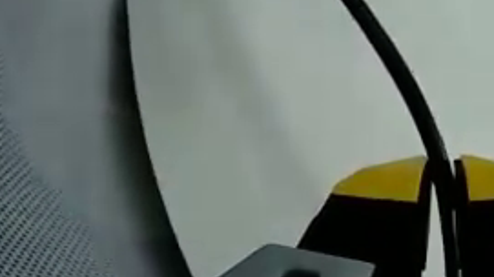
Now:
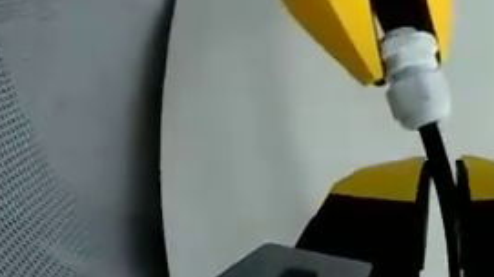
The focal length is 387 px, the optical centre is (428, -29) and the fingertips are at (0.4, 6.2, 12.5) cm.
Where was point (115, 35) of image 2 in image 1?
[81, 26]
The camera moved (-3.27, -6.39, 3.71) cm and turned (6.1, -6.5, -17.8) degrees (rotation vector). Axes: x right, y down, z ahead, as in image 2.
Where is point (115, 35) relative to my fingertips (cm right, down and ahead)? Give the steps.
Same point in image 1: (81, 26)
Lens distortion: too large to triangulate
Estimated depth ≈ 21.7 cm
Right of the camera ≈ -23.5 cm
Down from the camera ≈ 4.8 cm
Offset = (right, down, depth) - fingertips = (-23.5, 4.8, 21.7) - (0.4, 6.2, 12.5) = (-23.9, -1.4, 9.2) cm
Between the fingers? no
